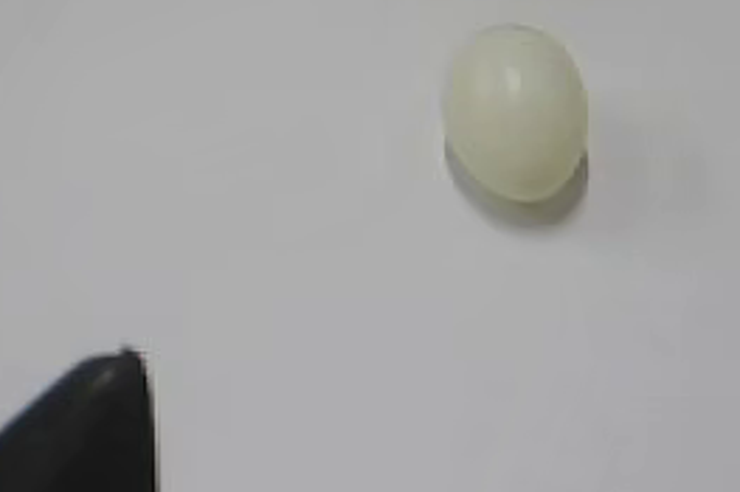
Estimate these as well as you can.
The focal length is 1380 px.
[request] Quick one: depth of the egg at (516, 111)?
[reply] 0.430m
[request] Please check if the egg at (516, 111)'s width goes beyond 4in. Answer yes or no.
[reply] No
